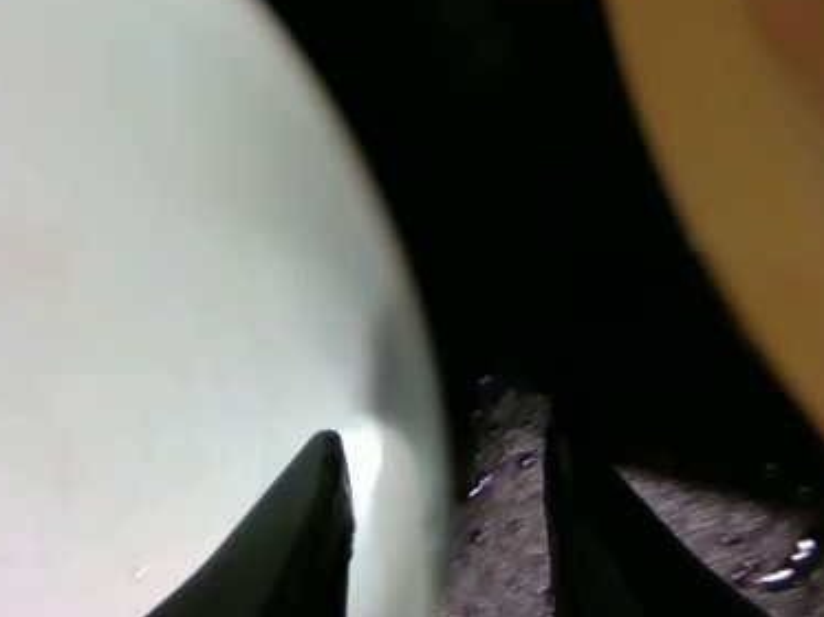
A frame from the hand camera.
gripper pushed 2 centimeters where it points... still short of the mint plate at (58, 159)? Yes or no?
yes
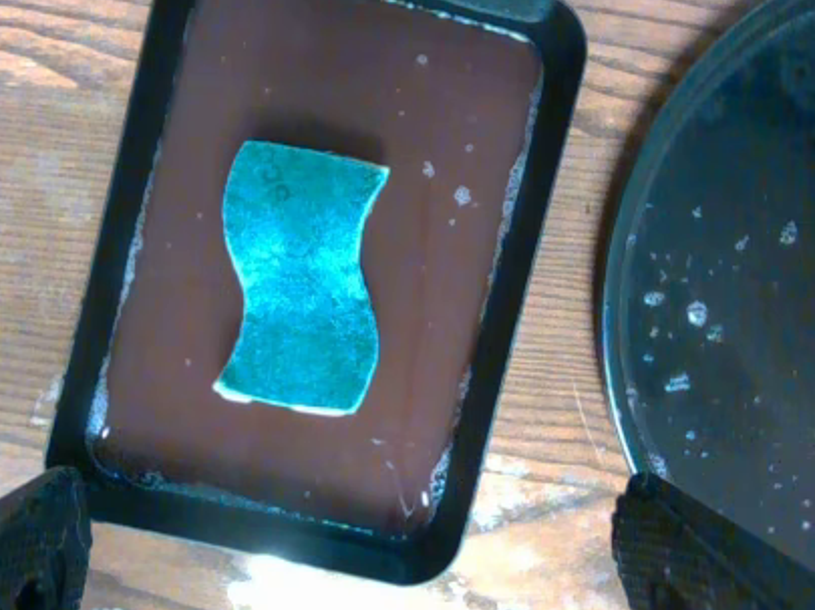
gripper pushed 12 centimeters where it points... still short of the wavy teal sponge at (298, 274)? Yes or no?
yes
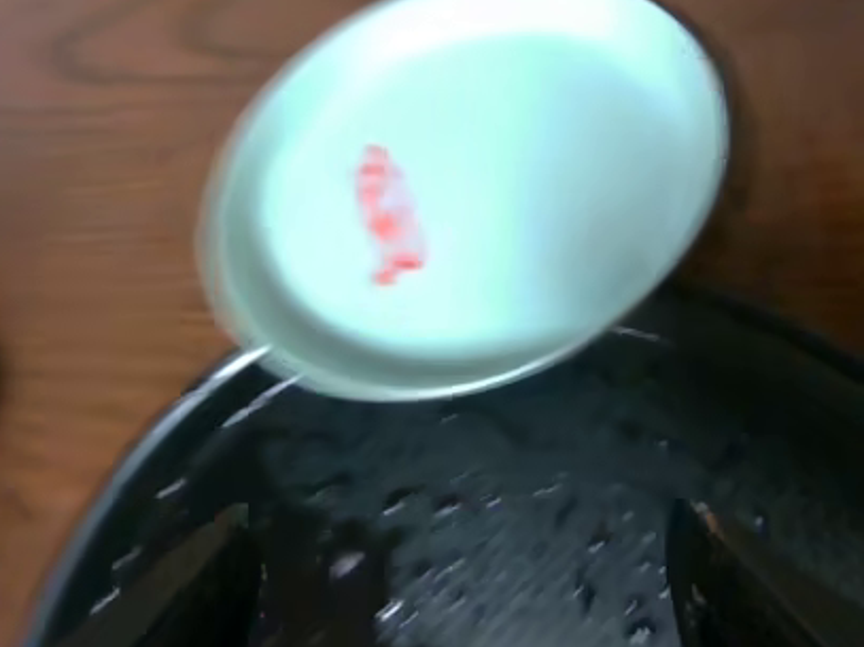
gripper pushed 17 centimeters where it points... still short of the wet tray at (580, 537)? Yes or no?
no
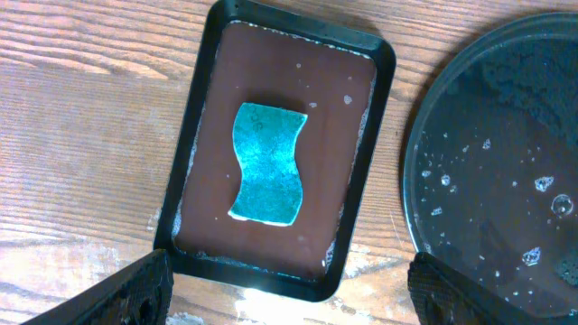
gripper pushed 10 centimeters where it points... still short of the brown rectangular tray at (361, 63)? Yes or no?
yes
